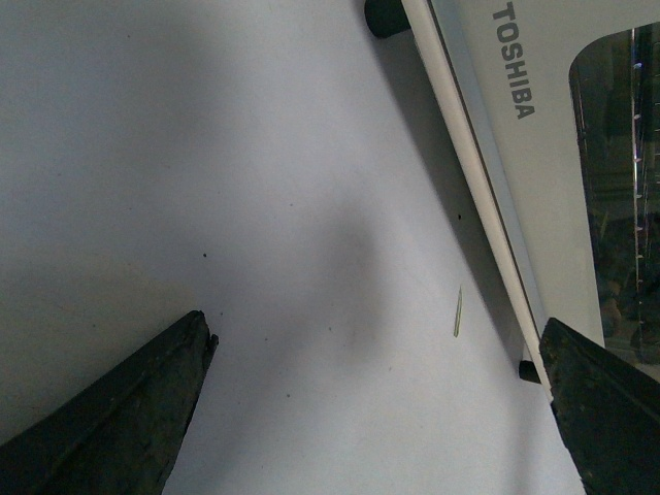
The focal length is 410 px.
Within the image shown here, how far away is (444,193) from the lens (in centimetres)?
22.7

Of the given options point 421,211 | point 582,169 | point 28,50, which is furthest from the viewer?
point 421,211

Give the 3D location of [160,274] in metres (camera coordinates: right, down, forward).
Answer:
(-0.039, 0.005, 0.094)

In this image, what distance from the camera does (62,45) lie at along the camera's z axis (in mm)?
78

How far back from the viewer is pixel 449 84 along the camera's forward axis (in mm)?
147

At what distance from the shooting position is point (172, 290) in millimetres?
97

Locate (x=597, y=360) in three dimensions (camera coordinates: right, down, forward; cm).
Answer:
(5.2, 2.1, 8.0)

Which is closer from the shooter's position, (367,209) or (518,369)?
(367,209)

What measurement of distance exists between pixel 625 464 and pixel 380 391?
0.11m

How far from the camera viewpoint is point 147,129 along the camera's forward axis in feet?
0.30

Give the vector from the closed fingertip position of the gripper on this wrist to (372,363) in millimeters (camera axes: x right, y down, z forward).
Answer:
(7, 26, 66)

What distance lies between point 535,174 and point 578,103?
32 mm

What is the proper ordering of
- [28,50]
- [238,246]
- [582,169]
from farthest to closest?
[582,169] > [238,246] > [28,50]

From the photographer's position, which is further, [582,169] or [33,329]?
[582,169]

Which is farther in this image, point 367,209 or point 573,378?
point 367,209

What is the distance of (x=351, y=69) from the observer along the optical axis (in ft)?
0.51

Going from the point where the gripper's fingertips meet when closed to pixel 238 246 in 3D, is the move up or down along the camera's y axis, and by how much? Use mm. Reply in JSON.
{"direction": "up", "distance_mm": 20}

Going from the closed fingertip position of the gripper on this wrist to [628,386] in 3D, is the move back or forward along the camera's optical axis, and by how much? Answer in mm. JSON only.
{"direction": "back", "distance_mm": 29}

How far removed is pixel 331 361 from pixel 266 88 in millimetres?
92

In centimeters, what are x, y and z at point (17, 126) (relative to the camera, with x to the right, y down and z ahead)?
(-5.6, -2.3, 7.3)

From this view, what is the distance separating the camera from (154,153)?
3.66 inches

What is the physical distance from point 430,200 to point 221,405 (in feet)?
0.49

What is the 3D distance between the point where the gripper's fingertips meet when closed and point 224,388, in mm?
42

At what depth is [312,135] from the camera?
5.41 inches

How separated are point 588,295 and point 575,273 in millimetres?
18

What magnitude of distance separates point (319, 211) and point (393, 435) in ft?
0.35

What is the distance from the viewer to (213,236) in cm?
10.6
